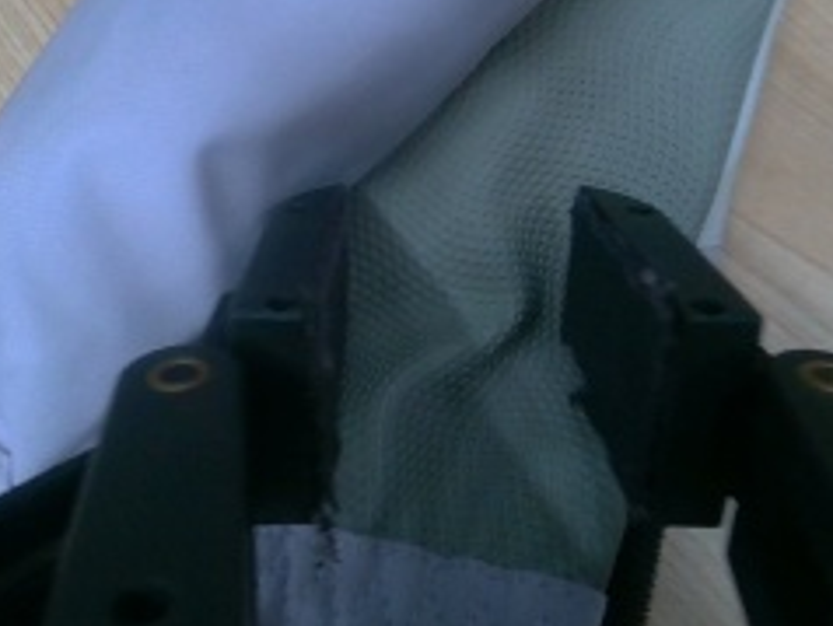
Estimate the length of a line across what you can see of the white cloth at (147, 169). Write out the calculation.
True size ≈ 3.2 cm
Opposite edges: (42, 61), (239, 265)
Size in the image = √((239 − 42)² + (265 − 61)²) = 284 px
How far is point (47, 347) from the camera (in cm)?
7.8
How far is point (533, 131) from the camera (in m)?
0.108
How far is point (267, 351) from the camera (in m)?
0.068
